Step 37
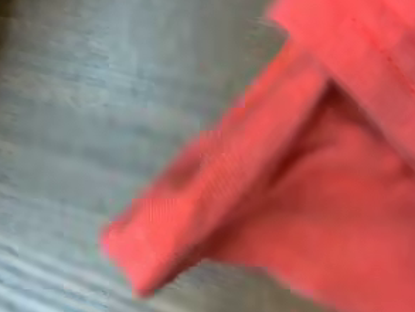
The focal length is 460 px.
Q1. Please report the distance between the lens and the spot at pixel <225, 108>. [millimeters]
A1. Roughly 125 millimetres from the viewpoint.

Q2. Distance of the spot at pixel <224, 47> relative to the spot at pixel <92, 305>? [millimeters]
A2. Best guess: 84 millimetres.

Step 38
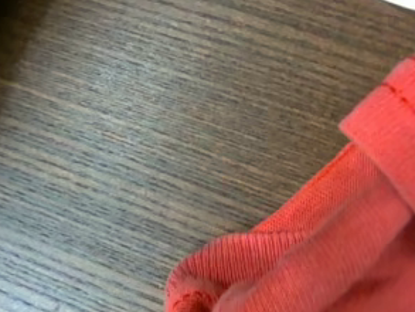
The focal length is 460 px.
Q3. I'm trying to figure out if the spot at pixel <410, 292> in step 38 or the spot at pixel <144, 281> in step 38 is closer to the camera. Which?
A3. That would be the spot at pixel <410, 292> in step 38.

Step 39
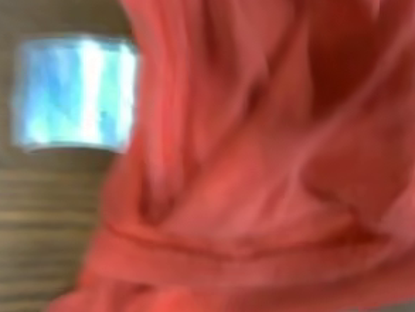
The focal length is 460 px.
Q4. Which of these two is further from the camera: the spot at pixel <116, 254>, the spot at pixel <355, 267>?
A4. The spot at pixel <355, 267> sits farther back.

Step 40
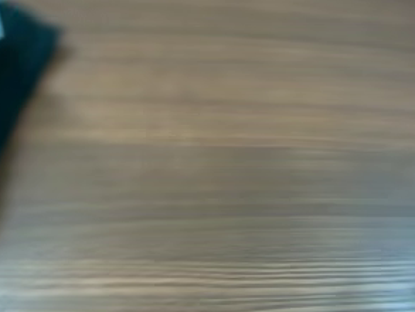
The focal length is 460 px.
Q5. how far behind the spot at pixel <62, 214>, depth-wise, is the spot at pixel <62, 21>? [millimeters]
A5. About 109 millimetres.

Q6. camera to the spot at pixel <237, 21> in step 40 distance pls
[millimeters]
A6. Looks like 564 millimetres.

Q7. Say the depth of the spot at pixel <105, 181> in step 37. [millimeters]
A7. It's roughly 132 millimetres from the lens.

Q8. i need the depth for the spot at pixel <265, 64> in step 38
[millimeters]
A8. Close to 104 millimetres.

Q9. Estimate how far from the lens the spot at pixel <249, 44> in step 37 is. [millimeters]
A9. The depth is 123 millimetres.

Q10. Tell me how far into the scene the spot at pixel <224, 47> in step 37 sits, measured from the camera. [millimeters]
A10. 124 millimetres, roughly.

